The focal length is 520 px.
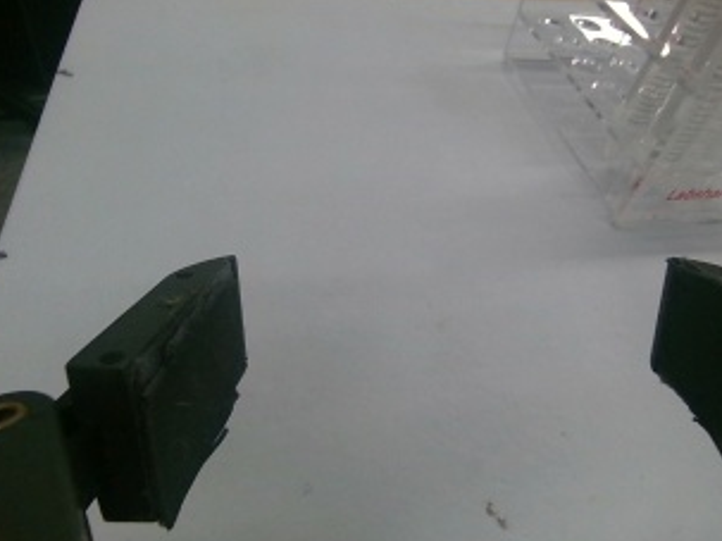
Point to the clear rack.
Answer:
[663, 98]

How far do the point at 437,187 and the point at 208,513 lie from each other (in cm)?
16.4

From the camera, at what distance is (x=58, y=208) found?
0.208 m

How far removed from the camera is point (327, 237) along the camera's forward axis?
8.35 inches

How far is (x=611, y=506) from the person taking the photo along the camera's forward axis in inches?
5.90

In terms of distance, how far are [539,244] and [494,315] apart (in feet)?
0.160

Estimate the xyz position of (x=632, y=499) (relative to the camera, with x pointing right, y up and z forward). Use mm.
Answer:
(83, -70, 152)

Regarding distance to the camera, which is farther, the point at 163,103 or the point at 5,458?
the point at 163,103

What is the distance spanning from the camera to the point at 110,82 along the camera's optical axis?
269 mm

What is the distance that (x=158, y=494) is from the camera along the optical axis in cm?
6.8

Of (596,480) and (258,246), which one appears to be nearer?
(596,480)

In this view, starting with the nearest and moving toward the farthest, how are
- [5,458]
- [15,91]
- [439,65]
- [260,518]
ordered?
[5,458], [260,518], [439,65], [15,91]

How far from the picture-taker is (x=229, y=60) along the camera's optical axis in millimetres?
295

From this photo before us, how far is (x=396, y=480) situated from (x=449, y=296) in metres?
0.074

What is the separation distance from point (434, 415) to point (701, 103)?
15.2cm

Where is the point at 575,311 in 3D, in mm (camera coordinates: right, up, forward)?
(85, -16, 199)

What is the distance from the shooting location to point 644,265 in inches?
8.66

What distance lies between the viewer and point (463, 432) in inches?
6.35
